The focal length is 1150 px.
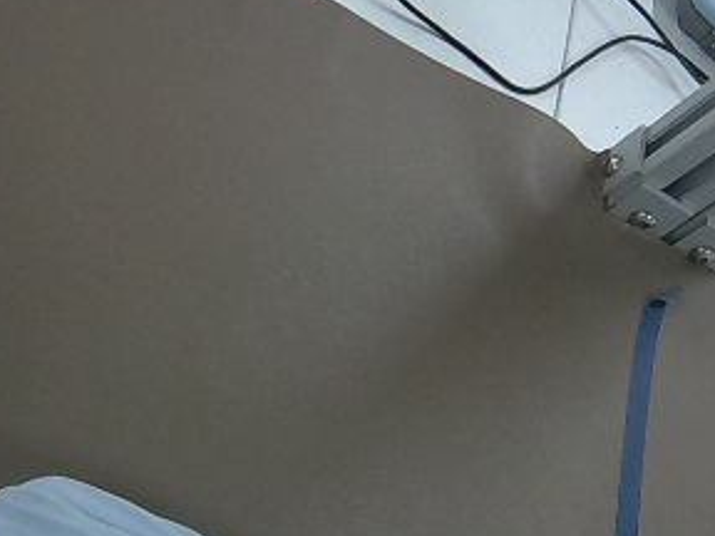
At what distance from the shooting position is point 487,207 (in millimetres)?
450

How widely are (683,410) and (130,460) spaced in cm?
23.1

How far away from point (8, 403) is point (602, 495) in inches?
8.37

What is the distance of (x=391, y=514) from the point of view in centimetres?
36.6

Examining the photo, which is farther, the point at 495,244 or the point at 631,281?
the point at 631,281

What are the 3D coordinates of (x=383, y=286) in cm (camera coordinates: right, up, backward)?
(0.9, -0.7, -40.7)

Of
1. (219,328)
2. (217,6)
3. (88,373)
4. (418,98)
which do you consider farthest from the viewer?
(418,98)

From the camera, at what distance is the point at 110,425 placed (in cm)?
33.3

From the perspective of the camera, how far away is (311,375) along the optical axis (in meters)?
0.375

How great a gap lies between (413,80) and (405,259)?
0.273 ft

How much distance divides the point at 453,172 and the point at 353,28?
69 mm

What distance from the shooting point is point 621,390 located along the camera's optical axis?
0.442 meters

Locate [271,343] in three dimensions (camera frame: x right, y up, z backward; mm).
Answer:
(-28, -25, -372)

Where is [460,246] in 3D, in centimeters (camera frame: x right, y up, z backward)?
(3.8, 0.8, -43.4)

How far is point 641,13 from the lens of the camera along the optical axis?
2.463ft

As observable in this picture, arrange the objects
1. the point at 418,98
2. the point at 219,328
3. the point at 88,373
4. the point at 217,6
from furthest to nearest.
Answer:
the point at 418,98, the point at 217,6, the point at 219,328, the point at 88,373

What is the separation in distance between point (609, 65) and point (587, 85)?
3.0 cm

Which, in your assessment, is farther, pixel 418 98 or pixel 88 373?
pixel 418 98

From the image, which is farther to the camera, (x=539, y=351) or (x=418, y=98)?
(x=418, y=98)

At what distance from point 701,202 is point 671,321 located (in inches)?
1.96

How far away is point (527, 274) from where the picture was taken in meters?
0.445

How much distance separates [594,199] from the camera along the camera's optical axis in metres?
0.480

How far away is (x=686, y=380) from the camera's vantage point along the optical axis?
0.463 m
